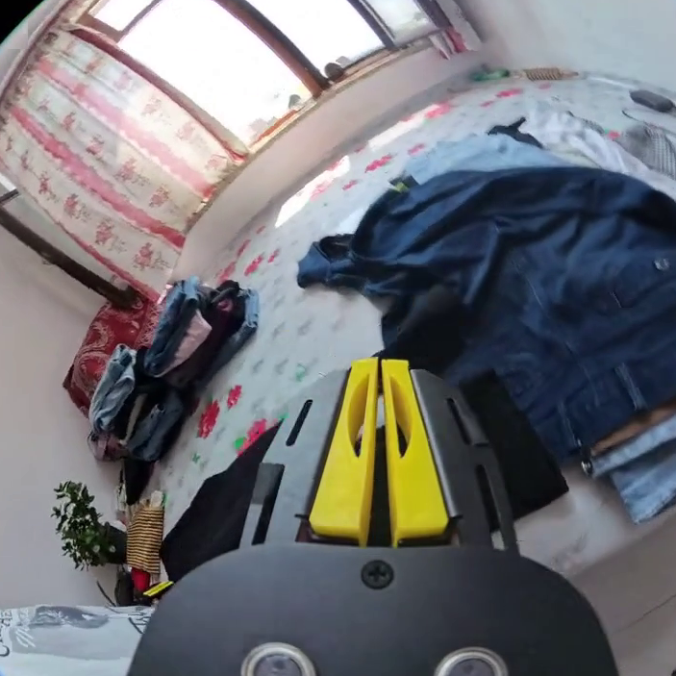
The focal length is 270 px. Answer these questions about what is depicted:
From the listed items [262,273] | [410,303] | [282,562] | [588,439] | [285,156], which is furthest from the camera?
[285,156]

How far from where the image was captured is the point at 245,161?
141.5cm

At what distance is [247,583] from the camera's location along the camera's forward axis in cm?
3.9

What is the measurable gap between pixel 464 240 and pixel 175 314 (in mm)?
832

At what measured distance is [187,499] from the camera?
67.9 cm

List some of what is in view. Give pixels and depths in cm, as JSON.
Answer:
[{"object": "dark denim jacket", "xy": [568, 270], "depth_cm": 23.7}]

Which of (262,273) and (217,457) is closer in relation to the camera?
(217,457)

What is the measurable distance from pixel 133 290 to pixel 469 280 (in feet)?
6.635

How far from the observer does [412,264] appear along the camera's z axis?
0.474 meters

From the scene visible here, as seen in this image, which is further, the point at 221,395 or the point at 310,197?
the point at 310,197

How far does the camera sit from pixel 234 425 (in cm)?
67.6

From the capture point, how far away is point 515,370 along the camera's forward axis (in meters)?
0.295

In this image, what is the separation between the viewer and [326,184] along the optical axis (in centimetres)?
125.4

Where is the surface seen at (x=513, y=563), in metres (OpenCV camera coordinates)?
(0.035, 0.046, 0.035)

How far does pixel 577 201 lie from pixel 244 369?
846mm

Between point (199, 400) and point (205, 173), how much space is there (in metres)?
1.450

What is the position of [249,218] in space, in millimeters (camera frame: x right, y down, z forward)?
(-610, -811, 1718)

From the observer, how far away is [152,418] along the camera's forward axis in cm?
84.6
